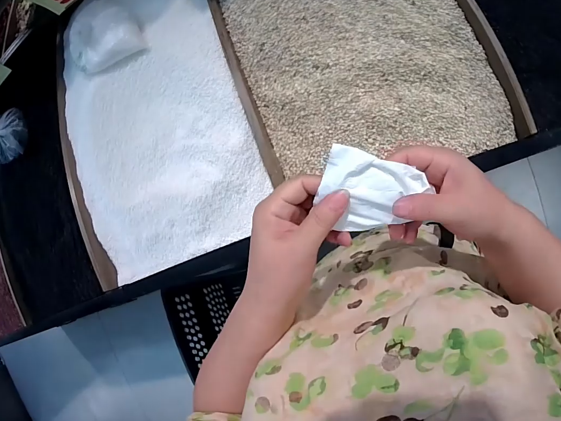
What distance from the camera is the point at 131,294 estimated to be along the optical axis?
23.51 inches

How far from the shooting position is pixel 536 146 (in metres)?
0.401

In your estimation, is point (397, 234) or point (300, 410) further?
point (397, 234)

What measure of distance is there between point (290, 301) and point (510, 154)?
1.366ft

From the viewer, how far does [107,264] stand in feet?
1.925

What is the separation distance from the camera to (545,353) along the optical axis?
162 mm

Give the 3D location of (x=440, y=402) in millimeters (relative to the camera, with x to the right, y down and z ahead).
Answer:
(102, 124, 168)

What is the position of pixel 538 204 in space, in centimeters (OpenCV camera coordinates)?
(112.5, -5.3, 111.2)

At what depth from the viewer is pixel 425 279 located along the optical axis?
27.4cm

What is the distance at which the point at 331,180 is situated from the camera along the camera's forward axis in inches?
9.57

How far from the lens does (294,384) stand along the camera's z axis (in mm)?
232

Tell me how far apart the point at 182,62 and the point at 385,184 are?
43.3cm

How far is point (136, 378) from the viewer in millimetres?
1621

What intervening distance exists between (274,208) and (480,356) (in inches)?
7.43

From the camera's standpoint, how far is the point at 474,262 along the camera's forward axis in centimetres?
34.5

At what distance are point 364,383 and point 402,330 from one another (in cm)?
5.0

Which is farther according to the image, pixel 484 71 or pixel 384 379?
pixel 484 71

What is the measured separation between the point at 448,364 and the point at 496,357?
36mm

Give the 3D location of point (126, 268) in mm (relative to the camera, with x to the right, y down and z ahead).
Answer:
(-306, 108, 590)

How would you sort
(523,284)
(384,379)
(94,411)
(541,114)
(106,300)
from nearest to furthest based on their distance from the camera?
(384,379) → (523,284) → (541,114) → (106,300) → (94,411)

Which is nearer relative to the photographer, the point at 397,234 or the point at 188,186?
the point at 397,234

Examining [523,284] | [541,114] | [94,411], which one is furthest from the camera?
[94,411]

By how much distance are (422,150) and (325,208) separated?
9.3cm
